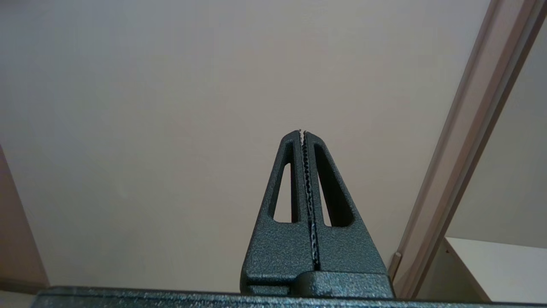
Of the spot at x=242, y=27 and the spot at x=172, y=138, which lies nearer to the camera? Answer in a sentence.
Between the spot at x=242, y=27 and the spot at x=172, y=138, the lens is nearest to the spot at x=242, y=27.
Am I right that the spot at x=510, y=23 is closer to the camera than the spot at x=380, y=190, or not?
yes
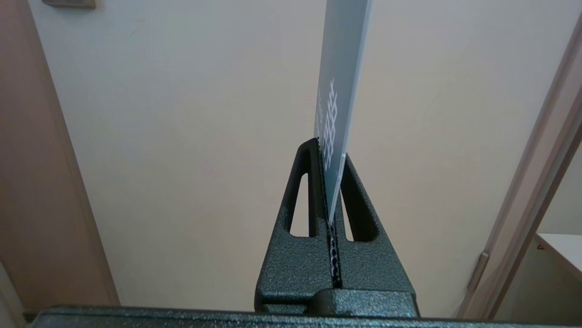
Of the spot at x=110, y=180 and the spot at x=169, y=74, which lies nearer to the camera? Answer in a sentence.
Between the spot at x=110, y=180 and the spot at x=169, y=74, the lens is nearest to the spot at x=169, y=74.
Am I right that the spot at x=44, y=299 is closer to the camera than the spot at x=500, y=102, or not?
no
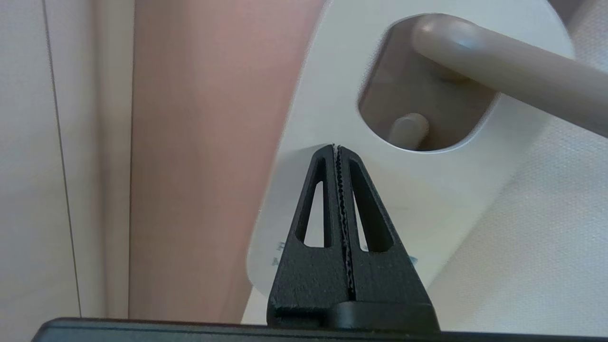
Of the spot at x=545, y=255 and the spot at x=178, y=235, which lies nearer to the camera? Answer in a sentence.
Between the spot at x=545, y=255 and the spot at x=178, y=235, the lens is nearest to the spot at x=545, y=255.
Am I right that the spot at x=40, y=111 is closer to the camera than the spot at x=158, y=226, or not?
yes
